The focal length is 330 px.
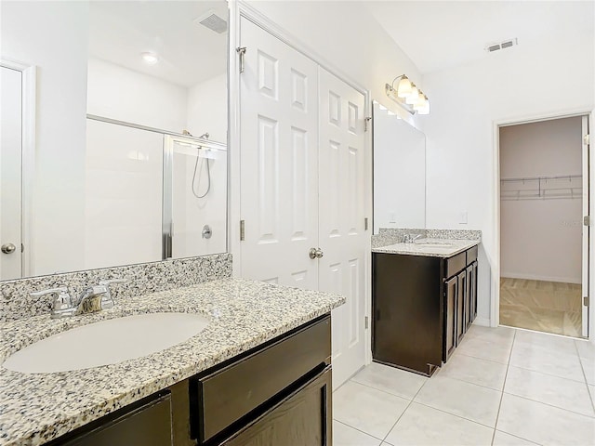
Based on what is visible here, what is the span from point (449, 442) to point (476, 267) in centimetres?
197

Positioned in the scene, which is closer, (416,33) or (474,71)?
(416,33)

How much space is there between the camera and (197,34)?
131cm

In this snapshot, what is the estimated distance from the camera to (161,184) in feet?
3.92

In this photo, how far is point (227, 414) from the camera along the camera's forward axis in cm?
70

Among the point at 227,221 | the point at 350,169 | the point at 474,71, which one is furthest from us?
the point at 474,71

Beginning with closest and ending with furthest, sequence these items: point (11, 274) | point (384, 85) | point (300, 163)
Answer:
1. point (11, 274)
2. point (300, 163)
3. point (384, 85)

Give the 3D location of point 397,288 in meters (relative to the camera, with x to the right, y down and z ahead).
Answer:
(0.71, 0.46, 2.36)

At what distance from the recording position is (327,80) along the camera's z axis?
198 cm

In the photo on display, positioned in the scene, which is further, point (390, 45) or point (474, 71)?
point (474, 71)

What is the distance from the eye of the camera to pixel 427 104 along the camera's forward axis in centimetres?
317

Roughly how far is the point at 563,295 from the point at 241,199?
15.4 ft

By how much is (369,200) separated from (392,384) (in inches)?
49.1

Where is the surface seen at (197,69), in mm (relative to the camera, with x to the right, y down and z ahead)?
(-390, -601, 1299)

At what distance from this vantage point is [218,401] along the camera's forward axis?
0.68 meters

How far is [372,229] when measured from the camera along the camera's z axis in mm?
2482

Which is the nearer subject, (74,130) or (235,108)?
(74,130)

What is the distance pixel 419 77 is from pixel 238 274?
3161mm

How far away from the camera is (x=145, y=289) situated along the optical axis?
1071 millimetres

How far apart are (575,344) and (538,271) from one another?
2.75 m

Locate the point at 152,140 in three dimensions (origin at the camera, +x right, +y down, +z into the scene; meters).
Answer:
(-0.51, -0.29, 1.17)

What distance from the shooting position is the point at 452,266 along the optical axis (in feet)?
7.66

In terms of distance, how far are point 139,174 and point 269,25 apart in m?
0.97
